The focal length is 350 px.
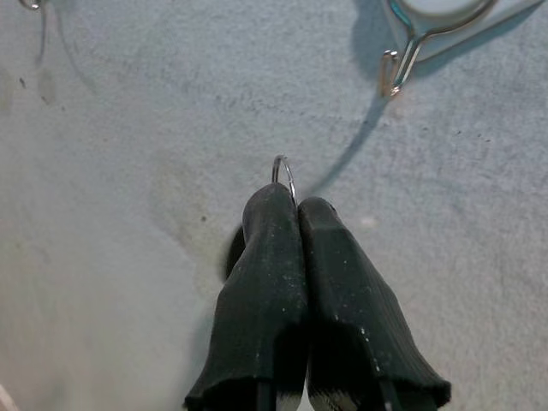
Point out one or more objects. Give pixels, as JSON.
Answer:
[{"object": "thin key ring", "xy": [284, 171]}]

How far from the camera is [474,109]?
114 mm

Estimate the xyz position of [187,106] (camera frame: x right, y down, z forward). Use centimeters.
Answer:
(-4.7, -5.3, 18.8)

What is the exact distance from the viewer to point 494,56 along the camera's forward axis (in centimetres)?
10.7

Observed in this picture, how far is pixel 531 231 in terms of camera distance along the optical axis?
0.115 metres

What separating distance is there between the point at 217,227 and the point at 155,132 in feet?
0.227

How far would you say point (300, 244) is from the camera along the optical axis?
0.244 ft

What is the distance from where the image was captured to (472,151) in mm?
118

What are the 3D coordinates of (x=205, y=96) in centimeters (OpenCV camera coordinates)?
(-3.5, -5.5, 17.8)

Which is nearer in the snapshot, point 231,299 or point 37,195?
point 231,299

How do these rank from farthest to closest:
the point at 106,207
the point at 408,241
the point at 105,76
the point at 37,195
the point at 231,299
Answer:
1. the point at 37,195
2. the point at 106,207
3. the point at 105,76
4. the point at 408,241
5. the point at 231,299

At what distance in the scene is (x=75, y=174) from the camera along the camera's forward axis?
287mm

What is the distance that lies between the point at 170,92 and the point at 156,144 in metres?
0.036

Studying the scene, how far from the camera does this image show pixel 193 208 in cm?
21.1

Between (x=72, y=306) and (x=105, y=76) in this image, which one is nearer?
(x=105, y=76)

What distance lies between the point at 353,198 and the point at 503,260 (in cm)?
5.8

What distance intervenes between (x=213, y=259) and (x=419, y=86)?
5.93 inches

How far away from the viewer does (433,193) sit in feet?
0.425
